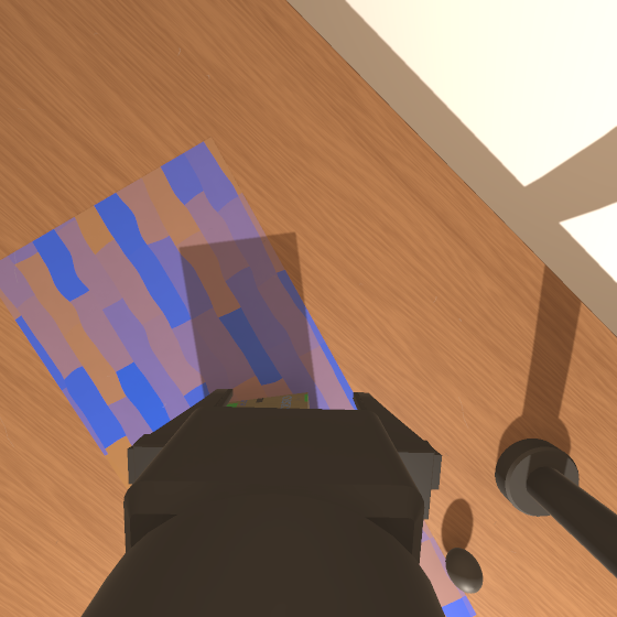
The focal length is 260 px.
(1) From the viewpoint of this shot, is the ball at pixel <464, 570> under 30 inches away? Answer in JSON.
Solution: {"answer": true}
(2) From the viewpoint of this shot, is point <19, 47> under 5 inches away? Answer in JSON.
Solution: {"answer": false}
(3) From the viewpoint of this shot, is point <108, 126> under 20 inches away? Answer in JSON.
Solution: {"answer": true}
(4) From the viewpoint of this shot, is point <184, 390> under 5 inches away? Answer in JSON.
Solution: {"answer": false}
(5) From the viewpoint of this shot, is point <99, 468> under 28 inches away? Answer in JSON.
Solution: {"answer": true}
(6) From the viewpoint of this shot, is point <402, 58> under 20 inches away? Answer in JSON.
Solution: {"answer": true}
